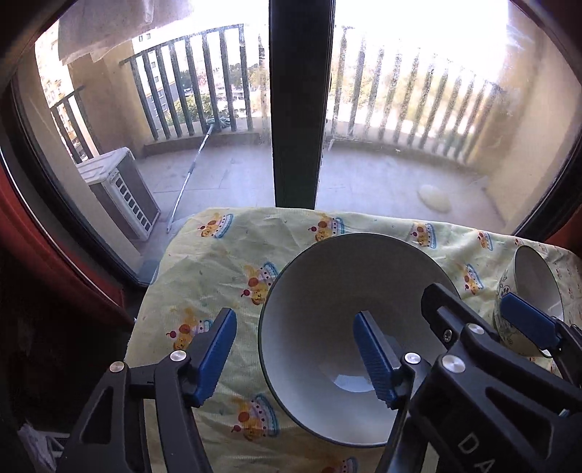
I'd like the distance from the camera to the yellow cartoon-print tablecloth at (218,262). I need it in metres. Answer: 0.196
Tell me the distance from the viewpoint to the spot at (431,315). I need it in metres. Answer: 0.087
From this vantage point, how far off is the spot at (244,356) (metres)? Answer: 0.157
